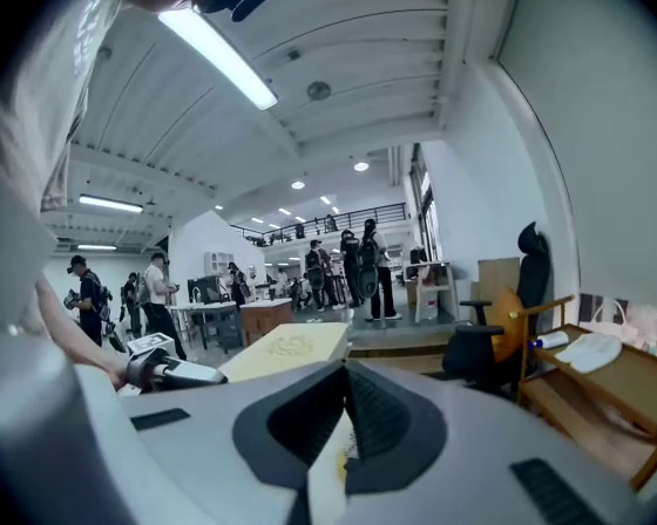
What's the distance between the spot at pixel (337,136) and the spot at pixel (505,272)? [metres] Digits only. 2.51
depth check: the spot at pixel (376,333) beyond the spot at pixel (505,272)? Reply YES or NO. YES.
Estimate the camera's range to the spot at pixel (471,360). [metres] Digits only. 0.72
